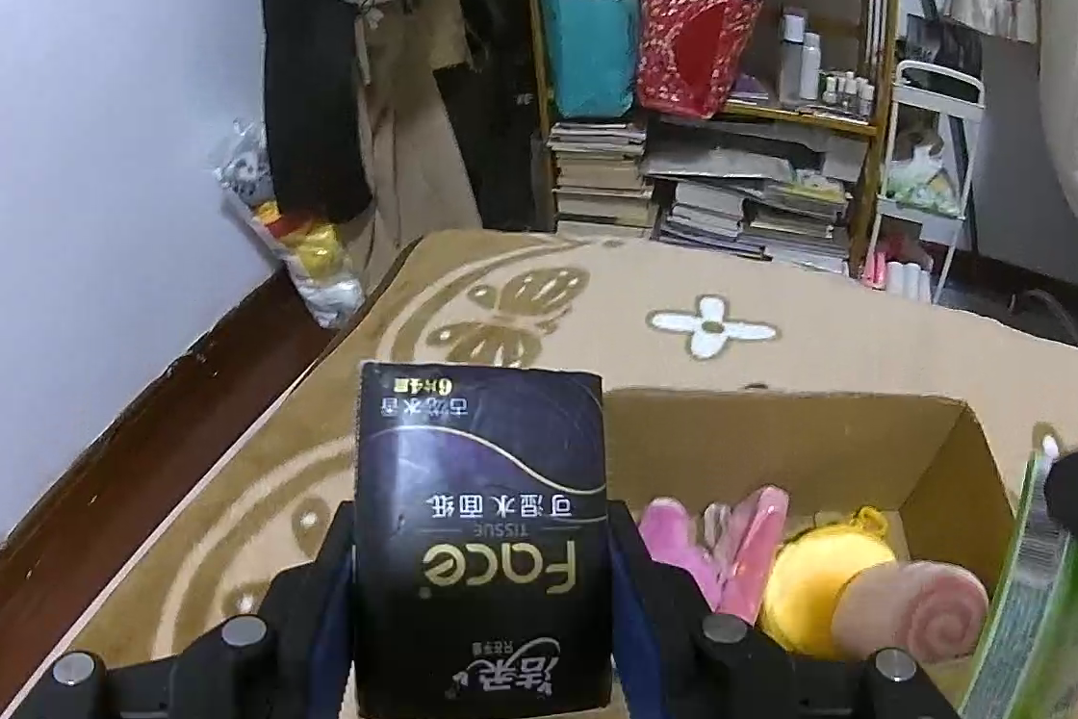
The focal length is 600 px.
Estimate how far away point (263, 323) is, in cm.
134.0
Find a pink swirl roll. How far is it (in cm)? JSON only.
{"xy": [925, 613], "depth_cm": 19.6}
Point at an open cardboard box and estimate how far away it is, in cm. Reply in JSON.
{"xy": [963, 469], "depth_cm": 24.9}
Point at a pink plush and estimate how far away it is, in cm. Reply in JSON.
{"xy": [723, 546], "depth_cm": 30.8}
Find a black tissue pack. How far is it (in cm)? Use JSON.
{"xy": [482, 536], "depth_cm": 9.8}
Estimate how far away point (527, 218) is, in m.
1.312
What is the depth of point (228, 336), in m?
1.262
